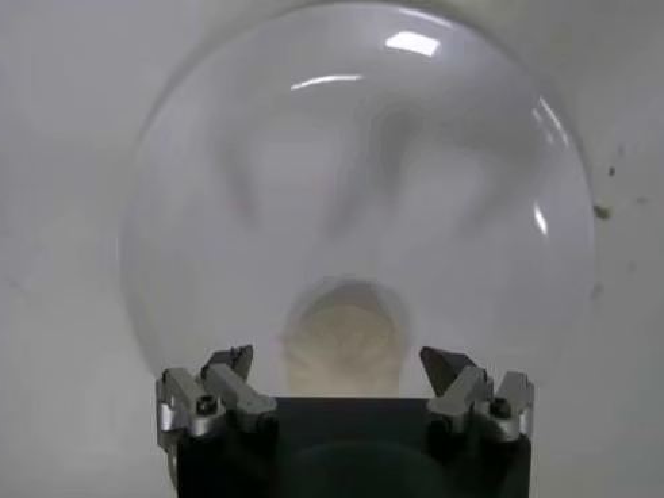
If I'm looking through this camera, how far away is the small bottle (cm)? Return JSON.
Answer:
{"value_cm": null}
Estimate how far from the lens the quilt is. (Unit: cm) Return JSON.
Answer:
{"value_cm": null}
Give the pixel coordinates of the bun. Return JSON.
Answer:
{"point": [342, 338]}
